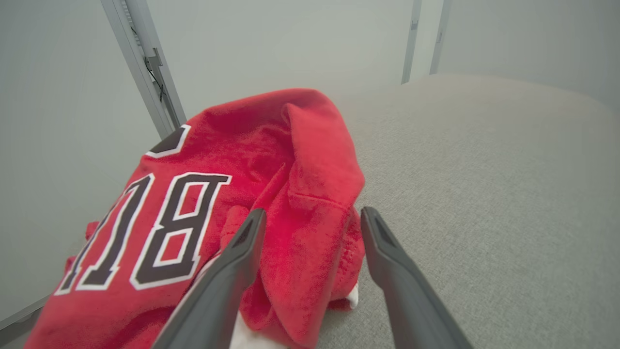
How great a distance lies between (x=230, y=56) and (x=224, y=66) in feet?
0.096

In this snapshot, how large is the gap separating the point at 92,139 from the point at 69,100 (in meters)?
0.082

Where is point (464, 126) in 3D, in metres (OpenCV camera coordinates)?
(0.212, -0.067, 0.321)

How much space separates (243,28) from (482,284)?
668 mm

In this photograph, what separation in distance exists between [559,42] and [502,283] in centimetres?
82.8

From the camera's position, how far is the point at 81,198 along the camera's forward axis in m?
0.501

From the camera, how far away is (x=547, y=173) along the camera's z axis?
0.234 m

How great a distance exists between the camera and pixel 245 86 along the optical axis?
25.80 inches

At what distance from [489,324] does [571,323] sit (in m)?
0.050

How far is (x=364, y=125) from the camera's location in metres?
0.354

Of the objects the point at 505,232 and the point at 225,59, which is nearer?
the point at 505,232

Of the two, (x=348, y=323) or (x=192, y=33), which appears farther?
(x=192, y=33)

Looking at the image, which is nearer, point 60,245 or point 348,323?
point 348,323

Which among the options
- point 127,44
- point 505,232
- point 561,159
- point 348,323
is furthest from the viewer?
point 127,44

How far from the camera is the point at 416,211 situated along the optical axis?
214 millimetres

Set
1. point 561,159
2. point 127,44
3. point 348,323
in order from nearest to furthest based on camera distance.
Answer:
1. point 348,323
2. point 561,159
3. point 127,44

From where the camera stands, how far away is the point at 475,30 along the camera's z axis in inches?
30.13

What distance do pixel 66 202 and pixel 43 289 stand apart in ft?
0.747

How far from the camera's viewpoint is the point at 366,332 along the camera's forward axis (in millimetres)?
145

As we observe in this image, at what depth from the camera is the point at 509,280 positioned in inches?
6.23

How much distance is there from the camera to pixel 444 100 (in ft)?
1.312

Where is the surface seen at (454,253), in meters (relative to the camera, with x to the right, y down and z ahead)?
(0.109, 0.058, 0.178)

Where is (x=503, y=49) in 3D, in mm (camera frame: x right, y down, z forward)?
(608, -394, 718)
